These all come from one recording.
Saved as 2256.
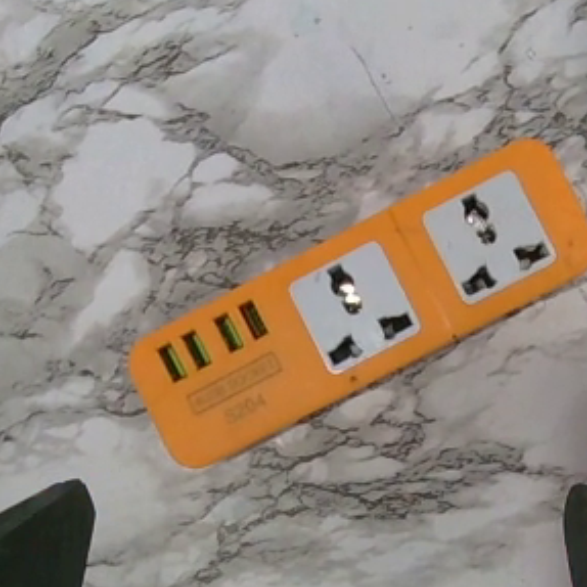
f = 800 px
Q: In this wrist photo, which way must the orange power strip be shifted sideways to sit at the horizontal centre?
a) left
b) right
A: a
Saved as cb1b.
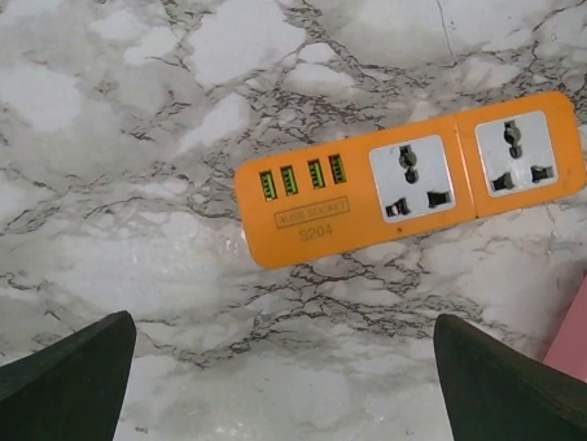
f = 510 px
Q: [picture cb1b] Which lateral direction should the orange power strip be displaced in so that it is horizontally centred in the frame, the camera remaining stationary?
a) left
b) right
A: a
